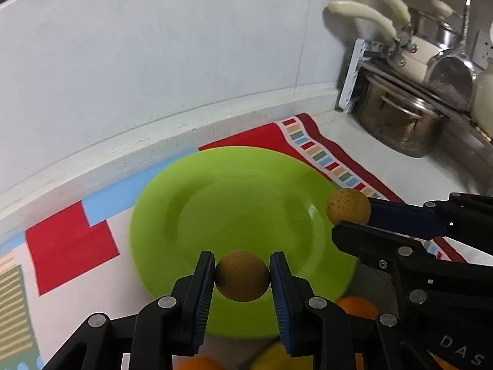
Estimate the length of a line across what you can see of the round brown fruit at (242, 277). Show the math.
True span ≈ 2.6 cm
Edges: (242, 249), (242, 302)
Span in pixels = 302 - 249 = 53 px
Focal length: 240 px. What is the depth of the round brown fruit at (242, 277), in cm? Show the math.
Depth = focal length · true span / span in pixels = 240 · 2.6 / 53 = 11.8 cm
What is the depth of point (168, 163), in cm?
27.8
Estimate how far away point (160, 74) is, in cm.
22.3
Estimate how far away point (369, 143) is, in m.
0.38
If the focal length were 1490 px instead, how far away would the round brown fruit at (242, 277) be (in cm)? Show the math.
Depth = focal length · true span / span in pixels = 1490 · 2.6 / 53 = 73.1 cm
